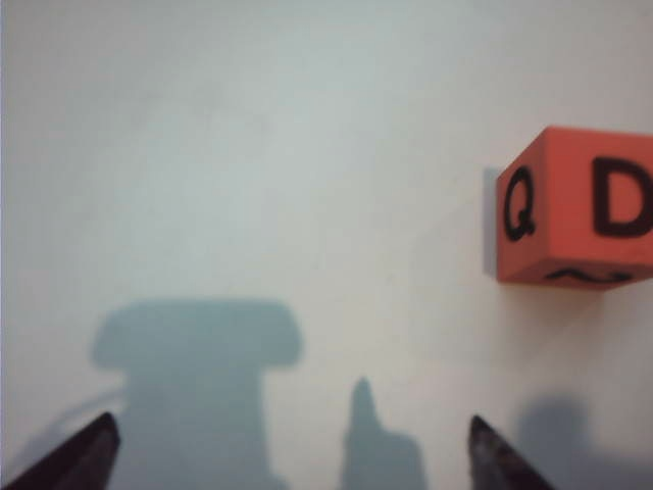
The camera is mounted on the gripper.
**distance from fingertips to the orange block near column 571, row 218?
(1) 72 mm (2) 130 mm**
(2) 130 mm

